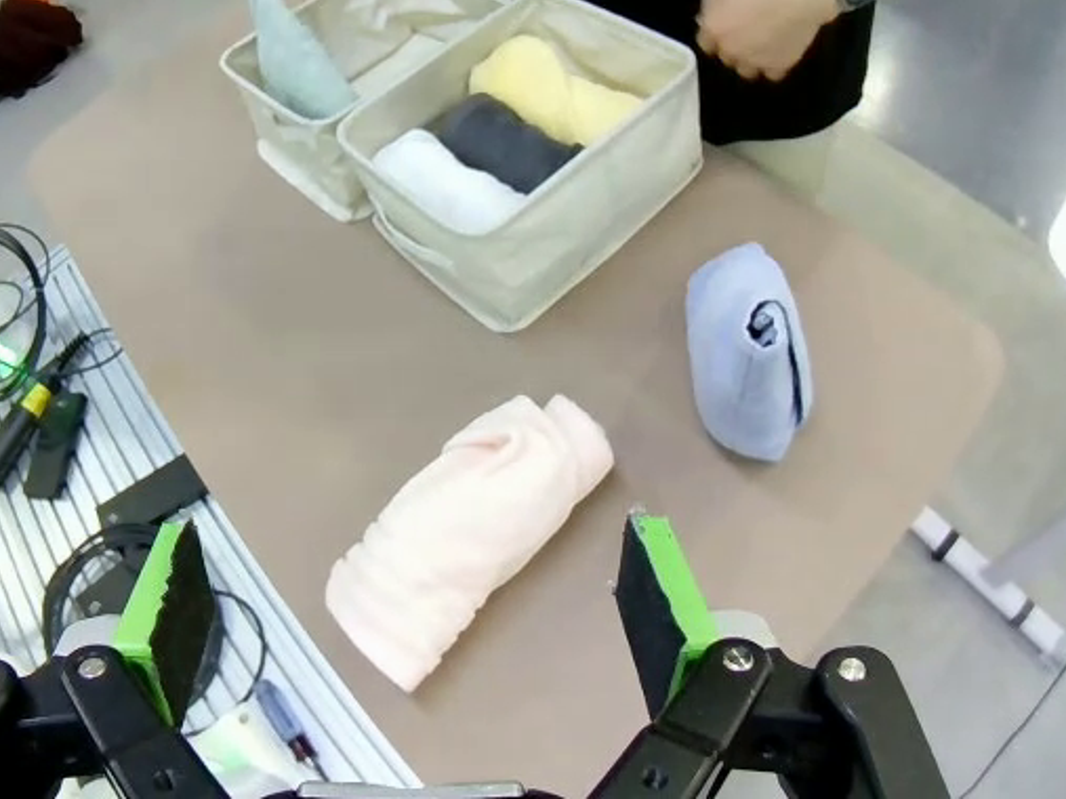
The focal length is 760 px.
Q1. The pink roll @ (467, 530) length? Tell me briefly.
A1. The physical length of the pink roll @ (467, 530) comes to roughly 24 cm.

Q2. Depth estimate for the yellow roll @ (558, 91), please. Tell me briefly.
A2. Along the camera's viewing axis, the yellow roll @ (558, 91) is 70 cm out.

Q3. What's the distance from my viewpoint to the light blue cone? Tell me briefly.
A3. In this image, the depth of the light blue cone is roughly 41 cm.

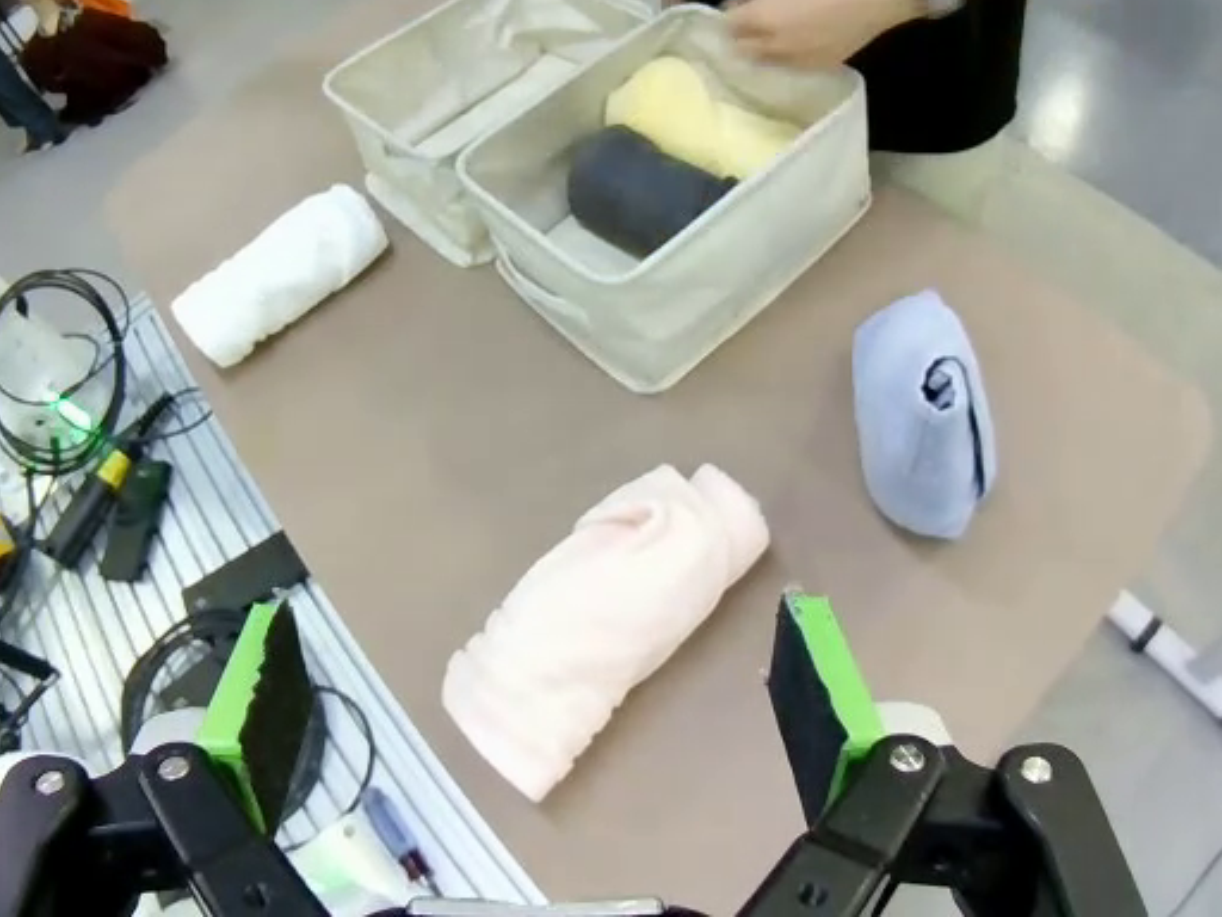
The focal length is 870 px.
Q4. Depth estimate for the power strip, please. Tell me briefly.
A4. Along the camera's viewing axis, the power strip is 94 cm out.

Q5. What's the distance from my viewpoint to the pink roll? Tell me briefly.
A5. In this image, the depth of the pink roll is roughly 50 cm.

